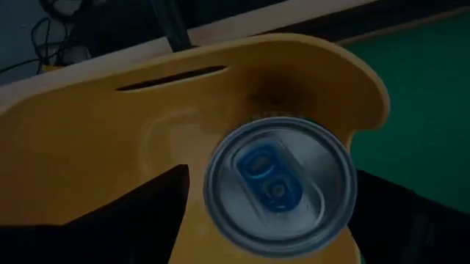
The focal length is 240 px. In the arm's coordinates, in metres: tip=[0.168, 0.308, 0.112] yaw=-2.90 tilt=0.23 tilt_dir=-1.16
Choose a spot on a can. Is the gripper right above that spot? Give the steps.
Can: at (281, 180)
Spot straight below the gripper: (258, 175)
Gap right in the image ~ 0.005 m
Gap up in the image ~ 0.008 m, ignoring height (the point only appears below the landing spot because of the viewpoint)
Image right, in the arm's axes = (cos(yaw), sin(yaw)) = (cos(-2.90), sin(-2.90)) = (-0.971, -0.239)
Image up, in the arm's axes = (-sin(yaw), cos(yaw)) = (0.239, -0.971)
Move = gap right * image right + gap up * image up = 0.005 * (-0.971, -0.239) + 0.008 * (0.239, -0.971) = (-0.003, -0.009) m
Goal = tip + move = (0.168, 0.308) + (-0.003, -0.009) = (0.165, 0.299) m
Distance to move = sqrt((-0.003)**2 + (-0.009)**2) = 0.009 m
Lined up (within 0.02 m)? 0.009 < 0.02, so yes
